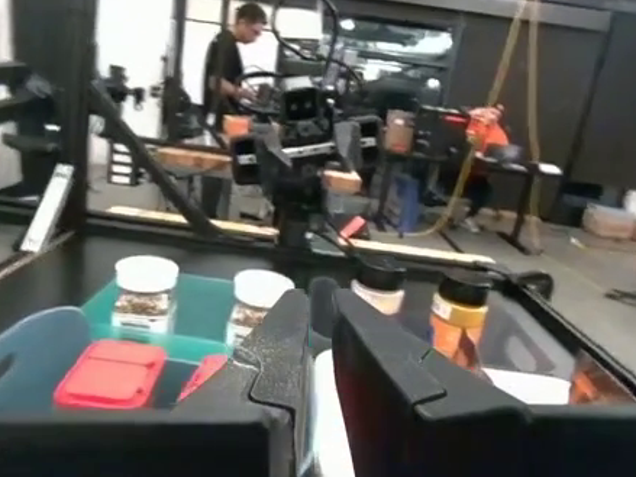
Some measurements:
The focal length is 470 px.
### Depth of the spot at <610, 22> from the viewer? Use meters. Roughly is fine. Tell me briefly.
The spot at <610, 22> is at a depth of 4.7 meters.

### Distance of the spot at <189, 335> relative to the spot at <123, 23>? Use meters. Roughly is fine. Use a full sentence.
A straight line from the spot at <123, 23> to the spot at <189, 335> would be 3.7 meters long.

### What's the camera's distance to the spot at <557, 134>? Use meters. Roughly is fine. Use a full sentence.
The camera sees the spot at <557, 134> at a depth of 4.8 meters.

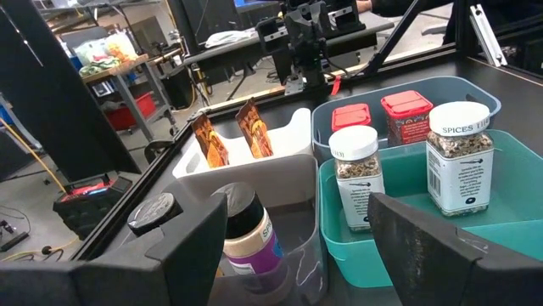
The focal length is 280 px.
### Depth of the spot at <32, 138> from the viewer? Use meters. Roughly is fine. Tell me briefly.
The spot at <32, 138> is at a depth of 3.2 meters.

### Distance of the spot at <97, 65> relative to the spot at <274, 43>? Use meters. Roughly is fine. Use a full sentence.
A straight line from the spot at <274, 43> to the spot at <97, 65> would be 2.8 meters long.

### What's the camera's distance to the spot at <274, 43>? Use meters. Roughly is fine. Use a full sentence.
The camera sees the spot at <274, 43> at a depth of 0.5 meters.

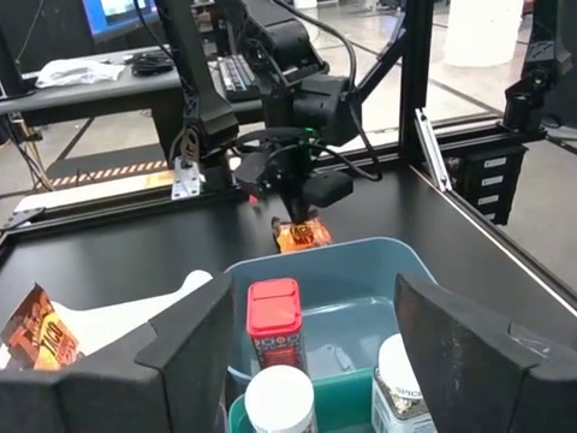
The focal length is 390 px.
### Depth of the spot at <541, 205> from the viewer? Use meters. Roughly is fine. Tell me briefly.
The spot at <541, 205> is at a depth of 2.0 meters.

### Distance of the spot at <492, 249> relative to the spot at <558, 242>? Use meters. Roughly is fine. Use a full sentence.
A straight line from the spot at <558, 242> to the spot at <492, 249> would be 1.6 meters long.

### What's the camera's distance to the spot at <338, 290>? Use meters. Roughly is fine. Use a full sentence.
The camera sees the spot at <338, 290> at a depth of 0.4 meters.

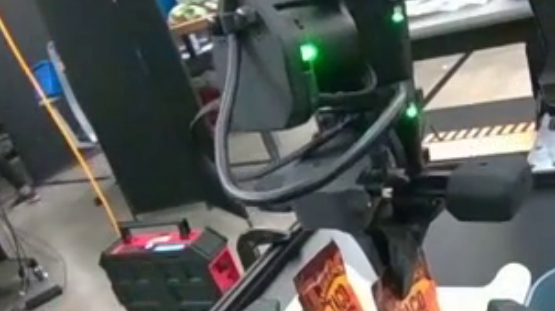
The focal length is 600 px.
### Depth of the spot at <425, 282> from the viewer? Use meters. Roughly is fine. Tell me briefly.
The spot at <425, 282> is at a depth of 0.4 meters.

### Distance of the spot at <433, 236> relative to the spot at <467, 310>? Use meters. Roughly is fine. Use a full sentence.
A straight line from the spot at <467, 310> to the spot at <433, 236> would be 0.2 meters long.

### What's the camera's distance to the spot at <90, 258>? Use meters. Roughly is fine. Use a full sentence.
The camera sees the spot at <90, 258> at a depth of 3.4 meters.

